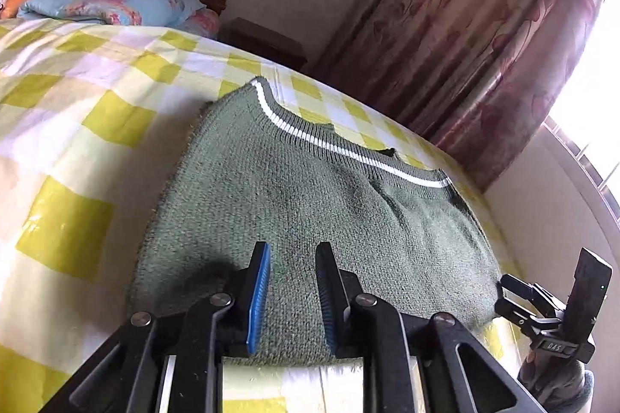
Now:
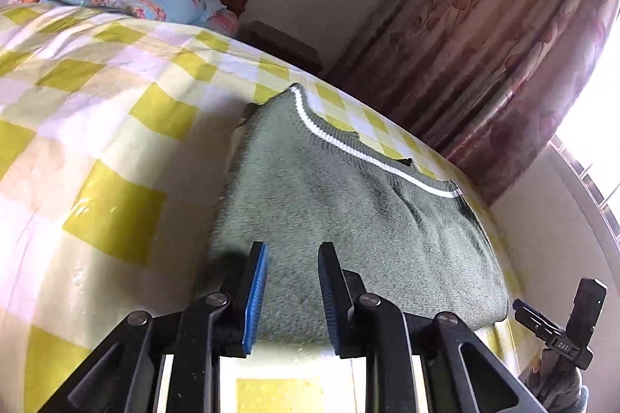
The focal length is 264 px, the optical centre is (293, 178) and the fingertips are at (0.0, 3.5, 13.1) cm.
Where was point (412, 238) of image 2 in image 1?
[392, 238]
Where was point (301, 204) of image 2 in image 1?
[254, 209]
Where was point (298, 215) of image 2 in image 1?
[248, 223]
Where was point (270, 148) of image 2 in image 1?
[221, 149]
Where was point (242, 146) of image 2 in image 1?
[185, 149]
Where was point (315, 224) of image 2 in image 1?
[270, 232]
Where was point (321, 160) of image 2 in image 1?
[285, 157]
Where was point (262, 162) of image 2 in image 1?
[208, 165]
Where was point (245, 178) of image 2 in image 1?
[183, 186]
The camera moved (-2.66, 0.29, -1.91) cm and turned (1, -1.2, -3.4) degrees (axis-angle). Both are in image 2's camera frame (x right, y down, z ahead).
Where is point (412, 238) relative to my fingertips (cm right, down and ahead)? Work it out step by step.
In image 1: (392, 238)
Lens distortion: too large to triangulate
Depth ≈ 22.5 cm
Right of the camera ≈ 11.2 cm
Down from the camera ≈ 5.7 cm
Offset = (right, down, depth) - fingertips = (11.2, 5.7, 22.5) - (0.0, 3.5, 13.1) = (11.2, 2.2, 9.4) cm
If I closed now, would that point be between the fingertips? no
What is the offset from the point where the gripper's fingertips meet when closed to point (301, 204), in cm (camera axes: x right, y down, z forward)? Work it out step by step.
In image 1: (254, 209)
Lens distortion: small
With the camera's turn undone = (254, 209) rotated by (-1, 1.2, 3.4) degrees = (258, 211)
Disparity in x = 258 - 301 = -43 px
Pixels from centre = 258 - 293 = -35 px
Depth = (focal length × move right - pixels from centre × move ahead) / disparity = (264 × (-2.66) - (-35) × (-1.91)) / (-43) = (-702.24 - 66.85) / (-43) = -769.09 / (-43) = 17.9 cm
Right of the camera = (x - centre x) × depth / focal length = (301 - 293) × 17.9 / 264 = 0.5 cm
Down from the camera = (y - centre y) × depth / focal length = (204 - 178) × 17.9 / 264 = 1.8 cm
Offset = (right, down, depth) - fingertips = (0.5, 1.8, 17.9) - (0.0, 3.5, 13.1) = (0.5, -1.7, 4.8) cm
If I closed now, would that point be between the fingertips? no
